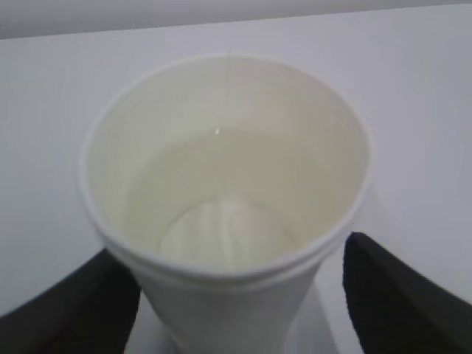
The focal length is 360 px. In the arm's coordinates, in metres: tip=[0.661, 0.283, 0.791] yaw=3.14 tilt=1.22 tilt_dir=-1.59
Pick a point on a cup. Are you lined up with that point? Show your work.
Cup: at (189, 85)
Where the gripper would land if lowered vertically: (239, 314)
Error right in the picture ≈ -0.020 m
Error up in the picture ≈ 0.029 m
Picture right, in the arm's axes = (cos(yaw), sin(yaw)) = (cos(3.14), sin(3.14)) = (-1.000, 0.002)
Picture up, in the arm's axes = (-sin(yaw), cos(yaw)) = (-0.002, -1.000)
Move = error right × picture right + error up × picture up = -0.020 × (-1.000, 0.002) + 0.029 × (-0.002, -1.000) = (0.020, -0.029) m
Target = tip + move = (0.661, 0.283) + (0.020, -0.029) = (0.681, 0.254) m
Distance to move = √(0.020² + (-0.029)²) = 0.035 m
Lined up (within 0.02 m)? 0.035 ≥ 0.02, so no
